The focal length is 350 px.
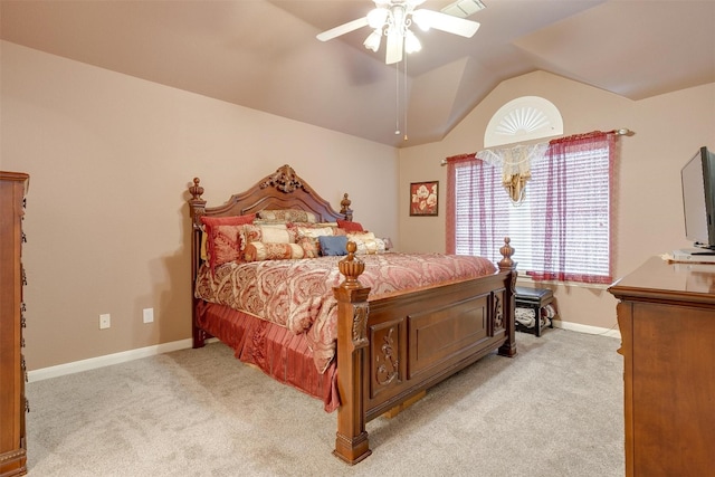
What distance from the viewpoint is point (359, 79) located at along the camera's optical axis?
402cm

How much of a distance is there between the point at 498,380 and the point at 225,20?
140 inches

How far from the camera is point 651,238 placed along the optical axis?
3.54 meters

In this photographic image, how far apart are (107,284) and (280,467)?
2275 millimetres

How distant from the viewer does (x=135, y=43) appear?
9.26 ft

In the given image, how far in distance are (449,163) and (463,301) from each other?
115 inches

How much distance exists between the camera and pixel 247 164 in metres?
3.86

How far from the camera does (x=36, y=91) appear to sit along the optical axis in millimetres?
2635

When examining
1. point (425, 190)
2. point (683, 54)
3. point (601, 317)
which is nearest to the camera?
point (683, 54)

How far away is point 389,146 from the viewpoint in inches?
218

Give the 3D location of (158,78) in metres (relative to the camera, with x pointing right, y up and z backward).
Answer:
(-1.79, 1.43, -3.17)

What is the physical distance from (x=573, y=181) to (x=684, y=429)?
3.60 metres

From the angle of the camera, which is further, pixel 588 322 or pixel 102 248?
pixel 588 322

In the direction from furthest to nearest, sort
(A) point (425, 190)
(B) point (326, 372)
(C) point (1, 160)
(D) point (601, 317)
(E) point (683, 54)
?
(A) point (425, 190)
(D) point (601, 317)
(E) point (683, 54)
(C) point (1, 160)
(B) point (326, 372)

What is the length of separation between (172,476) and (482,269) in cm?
247

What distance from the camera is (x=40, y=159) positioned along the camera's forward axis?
265 centimetres

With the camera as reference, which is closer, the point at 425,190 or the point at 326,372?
the point at 326,372

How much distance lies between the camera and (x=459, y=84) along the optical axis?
4184mm

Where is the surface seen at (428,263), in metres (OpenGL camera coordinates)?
(0.51, -0.18, -2.56)

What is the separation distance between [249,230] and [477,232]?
3.04 meters

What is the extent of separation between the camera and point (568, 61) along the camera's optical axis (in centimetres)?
354

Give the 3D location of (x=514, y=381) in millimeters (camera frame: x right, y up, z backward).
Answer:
(1164, -1061, -2623)

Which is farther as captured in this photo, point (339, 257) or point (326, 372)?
point (339, 257)
